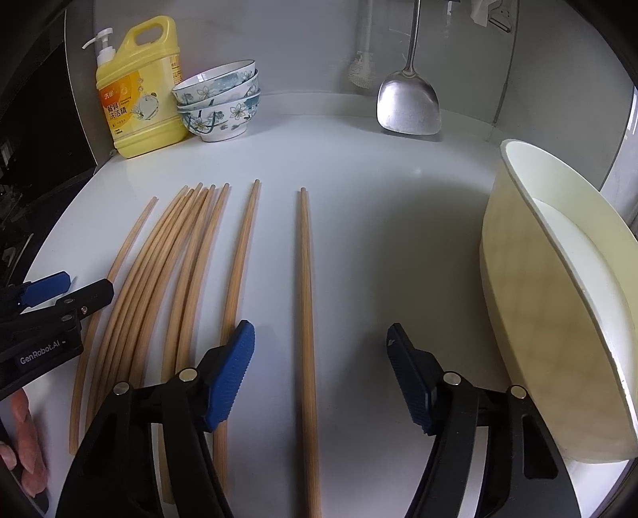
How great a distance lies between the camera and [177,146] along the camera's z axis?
0.936 feet

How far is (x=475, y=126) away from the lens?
33.5 centimetres

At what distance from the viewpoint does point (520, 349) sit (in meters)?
0.09

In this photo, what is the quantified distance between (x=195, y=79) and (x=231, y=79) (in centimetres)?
10.0

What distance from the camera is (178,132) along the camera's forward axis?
0.28 m

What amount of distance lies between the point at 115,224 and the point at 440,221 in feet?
1.01

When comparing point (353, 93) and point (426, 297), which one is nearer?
point (426, 297)

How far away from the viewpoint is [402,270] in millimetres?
152

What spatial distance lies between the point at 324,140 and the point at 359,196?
4.98 inches

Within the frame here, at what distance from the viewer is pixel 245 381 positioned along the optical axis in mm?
109

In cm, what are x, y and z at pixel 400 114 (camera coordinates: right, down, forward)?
(10.8, -21.1, 26.7)

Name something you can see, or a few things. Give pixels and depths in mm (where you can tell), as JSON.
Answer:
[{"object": "cream oval holder", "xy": [558, 303]}, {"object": "brush", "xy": [363, 60]}, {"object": "metal spatula", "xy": [411, 100], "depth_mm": 251}]

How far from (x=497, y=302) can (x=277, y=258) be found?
0.447 feet

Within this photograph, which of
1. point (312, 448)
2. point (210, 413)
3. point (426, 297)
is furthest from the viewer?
point (426, 297)

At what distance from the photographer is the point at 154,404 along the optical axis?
6.0 cm

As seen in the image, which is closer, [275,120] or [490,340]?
[490,340]

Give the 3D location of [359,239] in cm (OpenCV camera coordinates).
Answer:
(2.7, -2.2, 16.8)

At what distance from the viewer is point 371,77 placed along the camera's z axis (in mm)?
280
